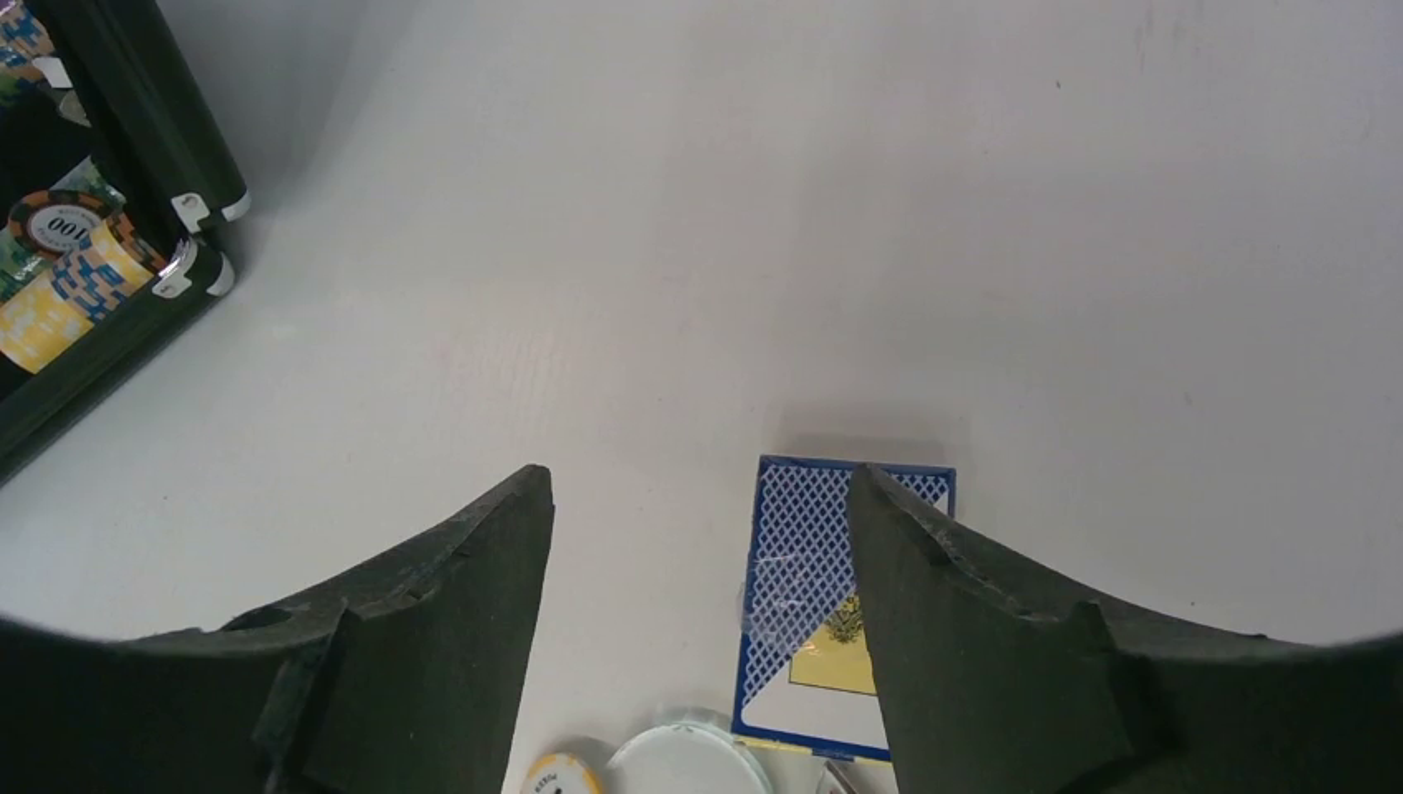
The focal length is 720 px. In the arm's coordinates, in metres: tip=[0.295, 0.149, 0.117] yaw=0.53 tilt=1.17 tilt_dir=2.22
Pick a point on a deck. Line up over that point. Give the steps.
Deck: pixel (809, 546)
Going straight down, the gripper lands at: (778, 520)
Offset right in the image ≈ 0.010 m
Offset up in the image ≈ -0.009 m
Image right, in the arm's axes = (cos(yaw), sin(yaw)) = (cos(0.53), sin(0.53)) = (0.863, 0.506)
Image up, in the arm's axes = (-sin(yaw), cos(yaw)) = (-0.506, 0.863)
Move = offset right · image right + offset up · image up = 0.010 · (0.863, 0.506) + (-0.009) · (-0.506, 0.863) = (0.013, -0.003) m
New position = tip + move = (0.295, 0.149) + (0.013, -0.003) = (0.308, 0.146) m
Length of the move = √(0.013² + (-0.003)²) = 0.013 m
Lined up before the move (within 0.02 m)? 0.013 < 0.02, so yes
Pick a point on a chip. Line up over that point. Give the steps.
Chip: pixel (67, 225)
Going straight down, the gripper lands at: (778, 520)
Offset right in the image ≈ -0.330 m
Offset up in the image ≈ 0.143 m
Image right, in the arm's axes = (cos(yaw), sin(yaw)) = (cos(0.53), sin(0.53)) = (0.863, 0.506)
Image up, in the arm's axes = (-sin(yaw), cos(yaw)) = (-0.506, 0.863)
Move = offset right · image right + offset up · image up = -0.330 · (0.863, 0.506) + 0.143 · (-0.506, 0.863) = (-0.357, -0.044) m
New position = tip + move = (0.295, 0.149) + (-0.357, -0.044) = (-0.062, 0.105) m
Length of the move = √((-0.357)² + (-0.044)²) = 0.360 m
Lined up before the move (within 0.02 m)? 0.360 ≥ 0.02, so no
